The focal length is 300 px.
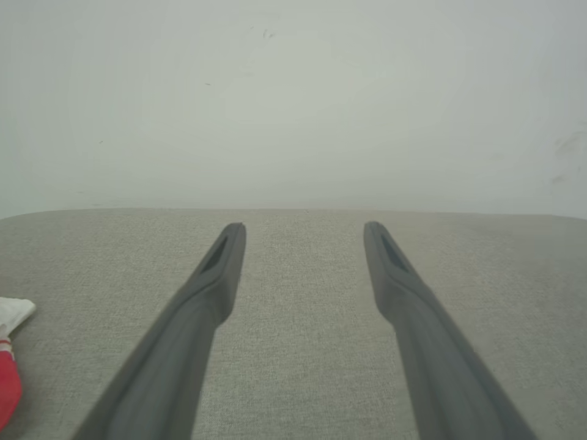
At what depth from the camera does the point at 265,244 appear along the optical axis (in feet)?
1.252

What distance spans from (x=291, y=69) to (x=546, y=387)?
56.7 centimetres

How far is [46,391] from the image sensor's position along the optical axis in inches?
8.48

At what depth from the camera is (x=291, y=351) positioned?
24.9cm

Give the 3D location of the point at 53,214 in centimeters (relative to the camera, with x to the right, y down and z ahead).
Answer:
(-35.1, -0.9, 44.9)

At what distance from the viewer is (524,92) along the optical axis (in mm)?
591

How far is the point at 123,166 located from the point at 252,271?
1.454 ft

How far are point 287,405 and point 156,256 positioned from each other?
22.2 cm

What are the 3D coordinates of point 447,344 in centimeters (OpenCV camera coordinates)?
(3.2, 2.6, 6.0)

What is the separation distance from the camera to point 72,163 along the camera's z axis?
23.93 inches

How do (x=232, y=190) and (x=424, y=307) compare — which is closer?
(x=424, y=307)

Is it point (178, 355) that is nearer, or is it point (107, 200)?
point (178, 355)

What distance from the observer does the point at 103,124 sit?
0.575 m

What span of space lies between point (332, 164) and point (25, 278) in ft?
1.693

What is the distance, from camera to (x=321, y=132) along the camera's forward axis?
1.987 ft

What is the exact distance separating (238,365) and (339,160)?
19.24 inches

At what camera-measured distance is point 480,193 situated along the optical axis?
70.5 cm

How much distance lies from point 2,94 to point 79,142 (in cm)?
14.4

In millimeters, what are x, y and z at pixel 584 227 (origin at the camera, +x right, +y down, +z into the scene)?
(550, 14, 511)

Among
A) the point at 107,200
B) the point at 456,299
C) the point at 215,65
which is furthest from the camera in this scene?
the point at 107,200

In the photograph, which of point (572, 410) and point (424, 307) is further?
point (572, 410)

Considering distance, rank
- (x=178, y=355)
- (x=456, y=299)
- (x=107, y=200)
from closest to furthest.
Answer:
(x=178, y=355) → (x=456, y=299) → (x=107, y=200)

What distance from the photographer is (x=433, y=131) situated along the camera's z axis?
0.619m
